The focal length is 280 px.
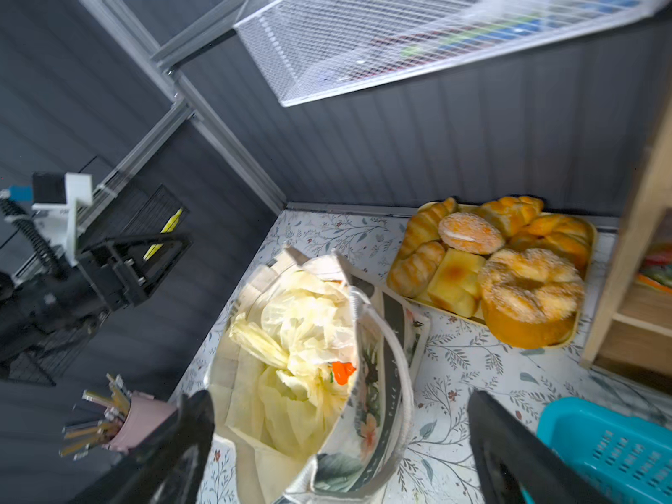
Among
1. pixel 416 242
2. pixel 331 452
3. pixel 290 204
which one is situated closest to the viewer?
pixel 331 452

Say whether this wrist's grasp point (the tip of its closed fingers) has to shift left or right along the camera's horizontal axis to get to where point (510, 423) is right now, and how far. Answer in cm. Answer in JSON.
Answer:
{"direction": "right", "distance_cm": 4.3}

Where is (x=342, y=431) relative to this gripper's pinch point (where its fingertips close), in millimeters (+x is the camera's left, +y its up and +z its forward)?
(-5, -99, 155)

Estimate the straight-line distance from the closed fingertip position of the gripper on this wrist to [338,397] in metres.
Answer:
0.284

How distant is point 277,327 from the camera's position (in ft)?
1.372

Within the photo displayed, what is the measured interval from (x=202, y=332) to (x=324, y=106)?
67.2 cm

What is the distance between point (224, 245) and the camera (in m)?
0.855

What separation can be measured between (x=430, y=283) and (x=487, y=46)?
0.330 meters

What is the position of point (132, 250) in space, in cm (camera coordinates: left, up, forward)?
(22.2, 0.2, 31.5)

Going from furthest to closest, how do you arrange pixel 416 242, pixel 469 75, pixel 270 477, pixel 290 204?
pixel 290 204
pixel 416 242
pixel 469 75
pixel 270 477

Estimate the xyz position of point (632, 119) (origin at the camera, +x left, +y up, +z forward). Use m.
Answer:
(-0.372, 0.155, 0.341)

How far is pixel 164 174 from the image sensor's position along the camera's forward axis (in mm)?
709

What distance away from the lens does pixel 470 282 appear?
448mm

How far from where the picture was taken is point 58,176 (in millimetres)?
288

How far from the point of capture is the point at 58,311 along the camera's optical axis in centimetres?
29.5

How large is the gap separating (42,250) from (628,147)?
2.307 ft

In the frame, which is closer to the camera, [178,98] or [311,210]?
[178,98]

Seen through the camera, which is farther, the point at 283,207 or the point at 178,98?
the point at 283,207

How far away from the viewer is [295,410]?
14.22 inches

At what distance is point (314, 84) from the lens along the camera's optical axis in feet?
1.174

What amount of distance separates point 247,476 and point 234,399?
9.9cm

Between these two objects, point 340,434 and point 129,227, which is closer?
point 340,434

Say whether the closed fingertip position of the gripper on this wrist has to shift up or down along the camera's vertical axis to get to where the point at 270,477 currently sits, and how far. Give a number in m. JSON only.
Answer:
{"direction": "down", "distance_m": 0.158}

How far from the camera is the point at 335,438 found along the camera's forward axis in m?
0.246

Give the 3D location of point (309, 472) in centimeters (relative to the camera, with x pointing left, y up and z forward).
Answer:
(2.1, -16.8, 23.4)

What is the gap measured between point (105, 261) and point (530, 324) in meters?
0.498

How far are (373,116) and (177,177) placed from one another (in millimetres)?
524
